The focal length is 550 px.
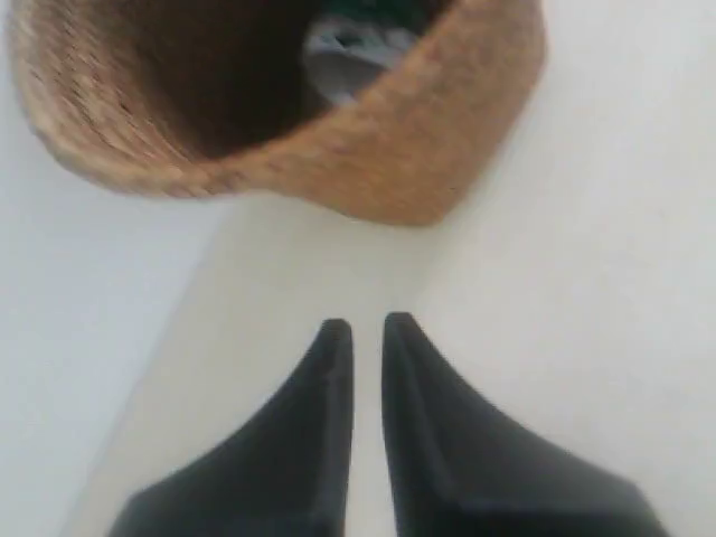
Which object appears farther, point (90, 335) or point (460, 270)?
point (90, 335)

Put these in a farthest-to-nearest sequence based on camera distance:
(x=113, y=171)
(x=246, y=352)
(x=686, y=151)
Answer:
(x=246, y=352), (x=686, y=151), (x=113, y=171)

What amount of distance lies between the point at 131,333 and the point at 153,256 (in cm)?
7.0

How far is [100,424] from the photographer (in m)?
0.48

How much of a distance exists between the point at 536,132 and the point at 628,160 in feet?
0.20

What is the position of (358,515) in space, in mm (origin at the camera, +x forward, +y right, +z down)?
(376, 2, 184)

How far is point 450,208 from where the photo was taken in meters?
0.39

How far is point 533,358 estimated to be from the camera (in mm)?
349

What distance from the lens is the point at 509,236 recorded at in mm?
368

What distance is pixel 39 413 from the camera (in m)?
0.51

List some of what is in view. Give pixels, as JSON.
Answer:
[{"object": "plastic water bottle", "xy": [356, 50]}]

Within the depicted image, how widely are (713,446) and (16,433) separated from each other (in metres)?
0.56

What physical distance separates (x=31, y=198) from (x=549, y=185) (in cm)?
50.6

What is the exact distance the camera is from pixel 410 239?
15.68 inches

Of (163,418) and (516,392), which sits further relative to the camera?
(163,418)

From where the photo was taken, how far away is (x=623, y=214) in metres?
0.34

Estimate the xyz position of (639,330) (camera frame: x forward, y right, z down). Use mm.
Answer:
(327, 167, 51)

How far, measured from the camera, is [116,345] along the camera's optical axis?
1.603ft
